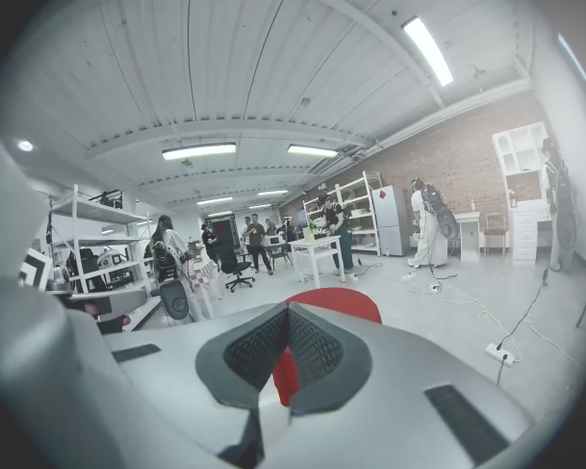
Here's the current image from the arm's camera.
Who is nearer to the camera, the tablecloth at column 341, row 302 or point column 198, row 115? tablecloth at column 341, row 302
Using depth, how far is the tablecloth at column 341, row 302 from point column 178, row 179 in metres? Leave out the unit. 4.31
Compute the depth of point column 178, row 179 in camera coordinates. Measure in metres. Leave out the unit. 3.02
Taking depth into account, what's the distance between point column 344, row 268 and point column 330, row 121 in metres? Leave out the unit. 2.82
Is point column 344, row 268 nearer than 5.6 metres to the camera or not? yes
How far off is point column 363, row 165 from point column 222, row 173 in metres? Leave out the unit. 3.80
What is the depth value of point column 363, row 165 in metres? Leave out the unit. 3.56
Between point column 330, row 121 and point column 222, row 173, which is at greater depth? point column 222, row 173
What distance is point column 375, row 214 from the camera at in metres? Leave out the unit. 3.02
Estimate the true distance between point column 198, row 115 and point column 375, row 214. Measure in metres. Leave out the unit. 3.73
